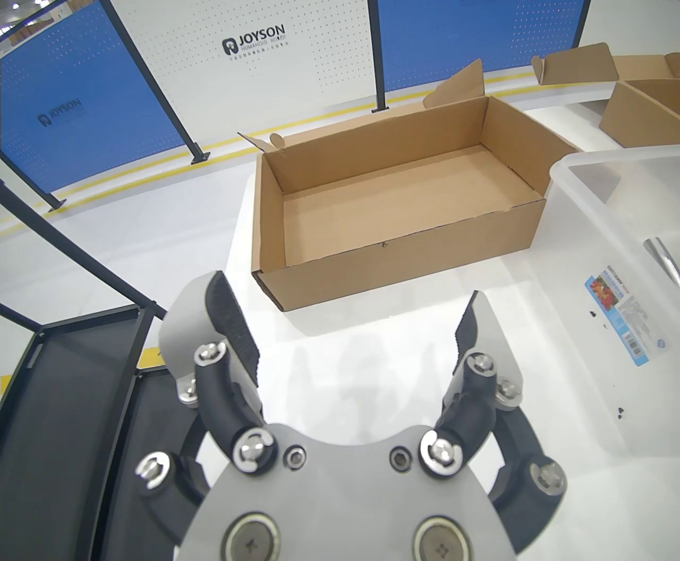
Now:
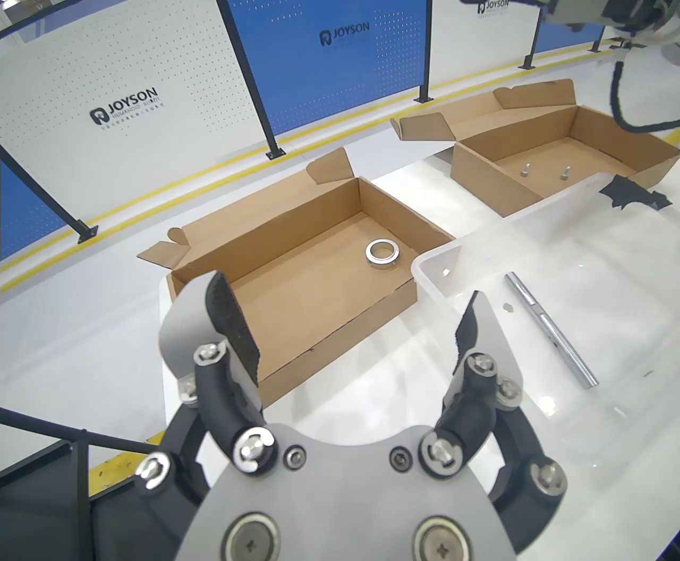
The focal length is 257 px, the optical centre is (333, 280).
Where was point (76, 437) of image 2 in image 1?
[146, 305]
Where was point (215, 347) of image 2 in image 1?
on the gripper
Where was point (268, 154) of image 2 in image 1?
[373, 110]
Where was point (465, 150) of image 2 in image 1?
[629, 89]
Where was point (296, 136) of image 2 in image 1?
[406, 97]
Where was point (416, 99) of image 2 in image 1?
hidden
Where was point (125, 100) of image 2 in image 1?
[255, 34]
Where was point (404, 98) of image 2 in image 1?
hidden
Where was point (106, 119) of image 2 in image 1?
[235, 50]
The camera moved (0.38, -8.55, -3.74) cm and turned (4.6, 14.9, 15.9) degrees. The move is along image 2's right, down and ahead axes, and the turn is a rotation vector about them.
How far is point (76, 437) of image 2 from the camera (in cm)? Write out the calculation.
Match in image 1: (146, 305)
Lens distortion: too large to triangulate
Depth by eye ≈ 44.9 cm
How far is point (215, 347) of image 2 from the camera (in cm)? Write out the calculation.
Match in image 1: it moves with the camera, so can't triangulate
Depth by eye ≈ 8.9 cm
